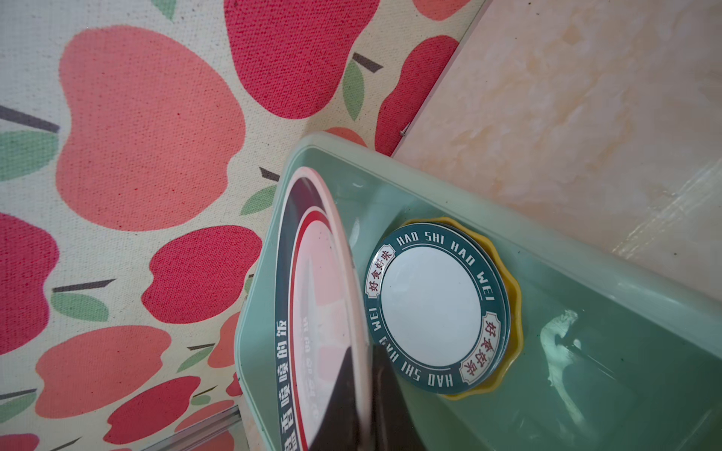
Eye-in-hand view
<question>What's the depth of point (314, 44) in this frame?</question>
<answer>Around 26.0 centimetres.</answer>
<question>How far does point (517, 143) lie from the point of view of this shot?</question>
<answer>Around 28.5 centimetres.</answer>
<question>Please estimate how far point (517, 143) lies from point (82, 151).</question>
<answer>Around 41.5 centimetres.</answer>
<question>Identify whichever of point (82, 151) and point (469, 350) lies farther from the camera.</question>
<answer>Point (469, 350).</answer>
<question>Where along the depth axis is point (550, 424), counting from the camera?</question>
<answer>Around 24.8 centimetres.</answer>
